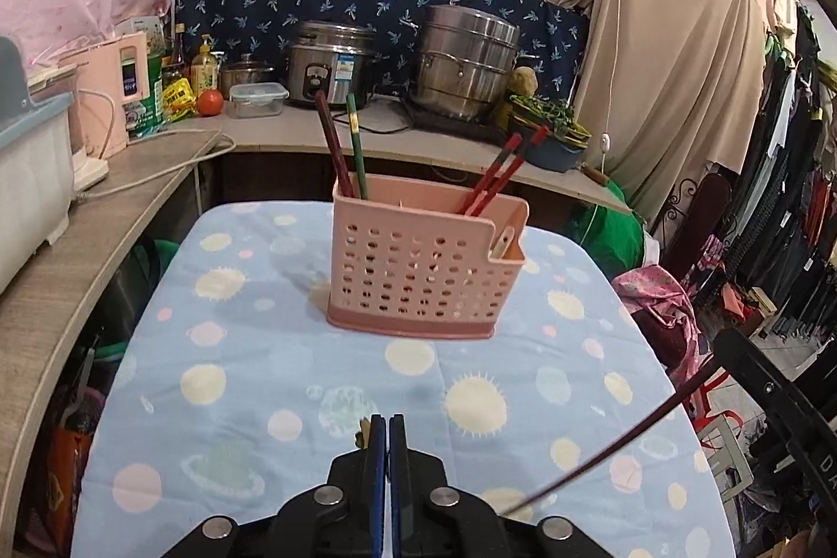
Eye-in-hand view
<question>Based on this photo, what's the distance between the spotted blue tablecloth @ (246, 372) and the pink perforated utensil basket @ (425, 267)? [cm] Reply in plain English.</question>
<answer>The distance is about 19.2 centimeters.</answer>
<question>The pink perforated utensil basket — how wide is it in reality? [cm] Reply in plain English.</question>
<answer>Best guess: 17.9 centimeters.</answer>
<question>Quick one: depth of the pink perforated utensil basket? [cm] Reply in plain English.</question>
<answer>About 32.1 centimeters.</answer>
